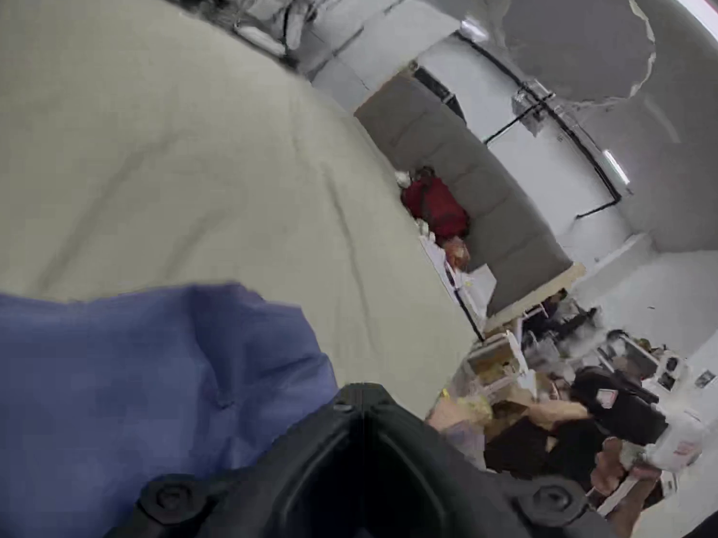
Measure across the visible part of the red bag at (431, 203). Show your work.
True size ~ 24.8 cm
Edge pixels: (412, 181), (461, 237)
Apparent size = sqrt((461 - 412)**2 + (237 - 181)**2) = 74 px
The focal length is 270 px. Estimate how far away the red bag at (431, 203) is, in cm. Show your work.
Depth = focal length * true size / apparent size = 270 * 24.8 / 74 = 90.5 cm
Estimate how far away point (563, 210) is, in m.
4.98
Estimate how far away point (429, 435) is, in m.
0.07
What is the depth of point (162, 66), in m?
0.26
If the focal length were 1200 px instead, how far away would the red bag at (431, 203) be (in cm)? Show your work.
Depth = focal length * true size / apparent size = 1200 * 24.8 / 74 = 402.2 cm
